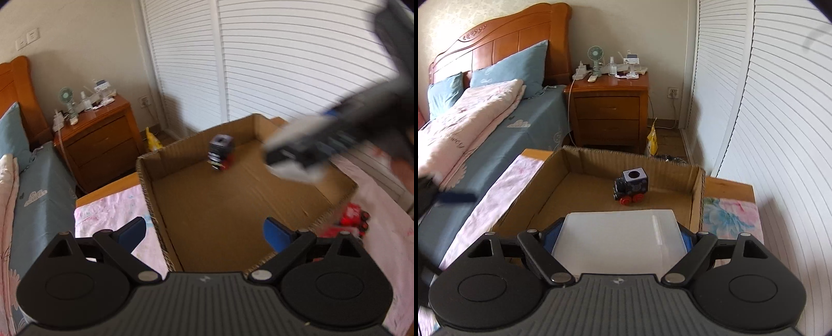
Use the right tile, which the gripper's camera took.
1. Which one is farther, camera-wise: the flat white plastic case at (618, 243) or the pink sheet at (732, 213)?
pink sheet
2. How far back from the lens is the nightstand at (608, 113)? (in cm) Leave out the unit.
107.9
3. How far away from the viewer does the toy train at (631, 187) sit? (in cm) Leave out the unit.
28.8
4. Relative to the spot at pixel (699, 334), how far back does the spot at pixel (564, 77) sit? (in cm) Leave out the unit.
105.2
5. Report the depth value at the open brown cardboard box at (698, 196). (in cm) Leave out the unit.
25.1
6. Determine whether the spot at pixel (643, 86) is positioned farther from the camera than the spot at pixel (673, 82). Return a boolean.
False
7. The spot at pixel (600, 120) or the spot at pixel (517, 169), which one's closer?
spot at pixel (517, 169)
